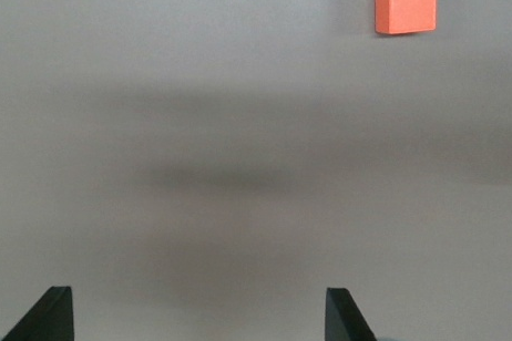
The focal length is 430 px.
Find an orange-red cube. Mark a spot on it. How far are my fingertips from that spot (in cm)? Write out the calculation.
Where the fingertips would meet: at (200, 297), depth ~ 16.4 cm
Orange-red cube: at (407, 10), depth ~ 45.2 cm
Ahead = object depth - fingertip depth = 45.2 - 16.4 = 28.8 cm
Right of the fingertips ~ 20.1 cm
Down from the fingertips ~ -19.5 cm
Total distance = sqrt(ahead**2 + right**2 + down**2) = sqrt(28.8**2 + 20.1**2 + (-19.5)**2) = 40.2 cm
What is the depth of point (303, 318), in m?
0.61
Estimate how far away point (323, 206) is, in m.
0.56
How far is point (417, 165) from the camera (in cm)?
54.6
